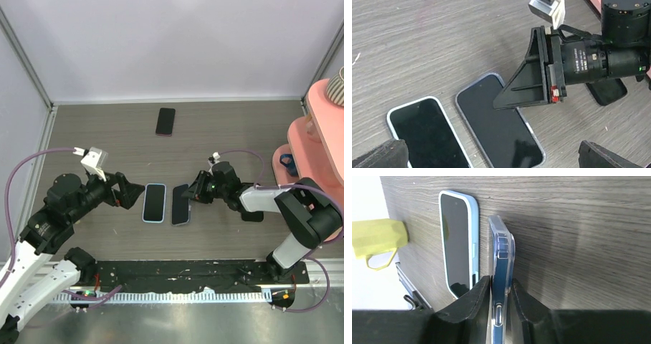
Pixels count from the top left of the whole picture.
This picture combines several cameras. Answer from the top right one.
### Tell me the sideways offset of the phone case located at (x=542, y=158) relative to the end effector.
6.9 centimeters right.

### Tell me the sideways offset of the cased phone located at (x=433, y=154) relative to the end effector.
8.2 centimeters left.

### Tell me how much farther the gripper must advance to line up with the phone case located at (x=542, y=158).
About 14.9 centimeters.

